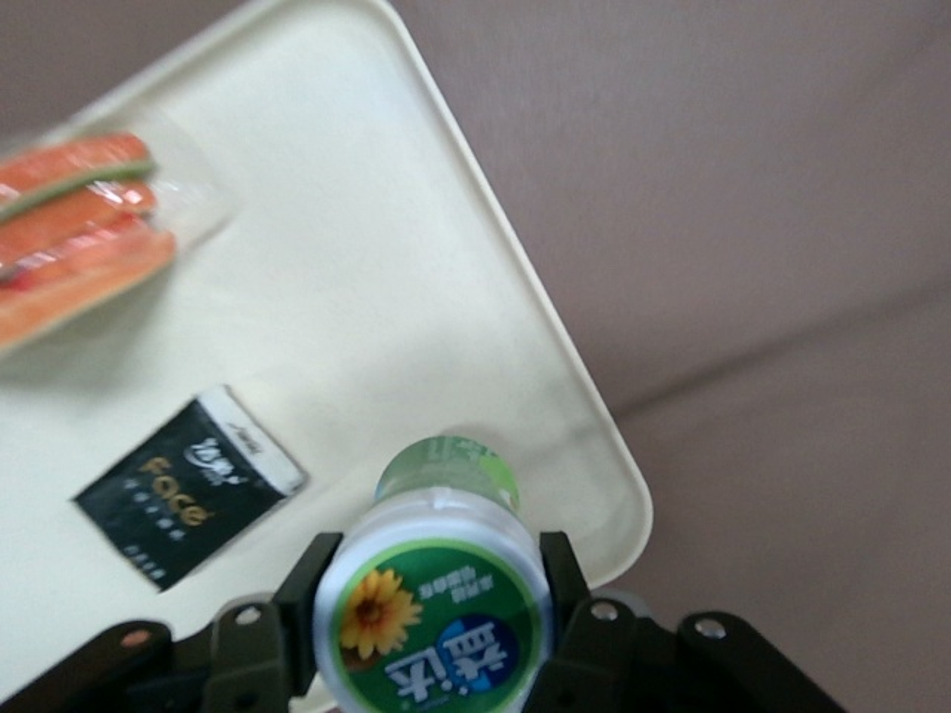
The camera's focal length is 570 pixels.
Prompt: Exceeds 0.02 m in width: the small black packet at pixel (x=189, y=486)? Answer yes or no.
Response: Yes.

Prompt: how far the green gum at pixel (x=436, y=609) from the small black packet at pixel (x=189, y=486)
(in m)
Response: 0.151 m.

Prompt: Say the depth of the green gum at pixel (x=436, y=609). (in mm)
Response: 119 mm.

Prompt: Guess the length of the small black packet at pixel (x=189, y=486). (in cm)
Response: 7.5 cm.

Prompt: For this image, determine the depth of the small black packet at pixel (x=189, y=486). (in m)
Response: 0.227 m.

